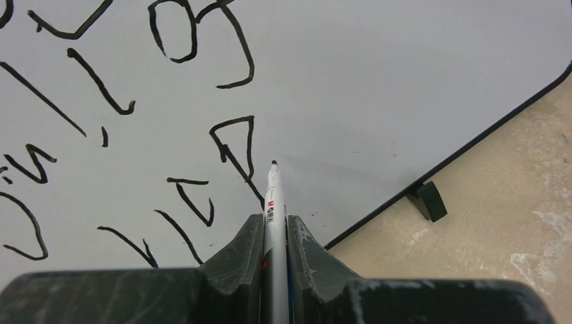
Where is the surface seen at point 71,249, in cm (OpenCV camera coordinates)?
(-13.4, 5.5, 20.2)

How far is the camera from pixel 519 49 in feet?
0.711

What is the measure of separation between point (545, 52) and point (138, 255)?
305 mm

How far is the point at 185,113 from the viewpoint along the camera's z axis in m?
0.183

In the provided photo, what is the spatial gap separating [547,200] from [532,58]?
0.105 m

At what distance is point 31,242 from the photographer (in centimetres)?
19.3

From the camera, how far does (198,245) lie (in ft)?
0.739

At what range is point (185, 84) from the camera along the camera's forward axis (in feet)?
0.580

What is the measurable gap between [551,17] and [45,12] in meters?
0.286

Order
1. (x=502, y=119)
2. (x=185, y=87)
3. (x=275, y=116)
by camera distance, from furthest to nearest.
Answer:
(x=502, y=119), (x=275, y=116), (x=185, y=87)

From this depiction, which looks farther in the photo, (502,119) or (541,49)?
(502,119)

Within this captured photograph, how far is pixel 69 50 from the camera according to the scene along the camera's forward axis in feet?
0.513

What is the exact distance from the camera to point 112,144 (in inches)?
7.12

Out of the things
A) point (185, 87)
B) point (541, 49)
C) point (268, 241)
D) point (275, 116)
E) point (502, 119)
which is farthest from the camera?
point (502, 119)

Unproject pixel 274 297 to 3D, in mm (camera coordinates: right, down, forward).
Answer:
(-3, 38, 93)

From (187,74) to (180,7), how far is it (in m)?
0.032

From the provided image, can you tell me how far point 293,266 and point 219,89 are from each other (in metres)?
0.120

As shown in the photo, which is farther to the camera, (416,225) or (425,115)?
(416,225)

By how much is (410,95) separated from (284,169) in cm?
9.4

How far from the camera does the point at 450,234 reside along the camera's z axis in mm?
256

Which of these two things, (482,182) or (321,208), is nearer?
(321,208)

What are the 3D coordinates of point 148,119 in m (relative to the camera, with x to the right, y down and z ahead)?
(-0.075, -0.024, 0.180)

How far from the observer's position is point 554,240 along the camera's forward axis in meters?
0.238
